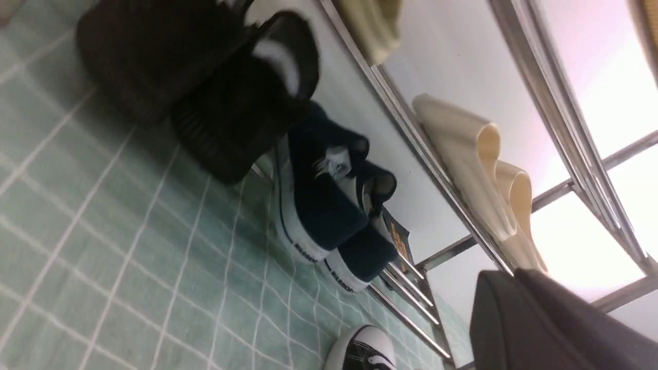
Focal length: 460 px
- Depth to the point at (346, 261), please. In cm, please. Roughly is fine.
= 52
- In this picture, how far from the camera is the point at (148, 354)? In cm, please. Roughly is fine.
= 36
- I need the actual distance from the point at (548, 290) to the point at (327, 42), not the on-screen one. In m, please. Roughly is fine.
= 0.69
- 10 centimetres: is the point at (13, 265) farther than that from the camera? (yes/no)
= yes
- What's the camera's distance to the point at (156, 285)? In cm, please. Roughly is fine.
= 40
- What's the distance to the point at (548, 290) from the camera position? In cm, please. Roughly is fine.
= 10
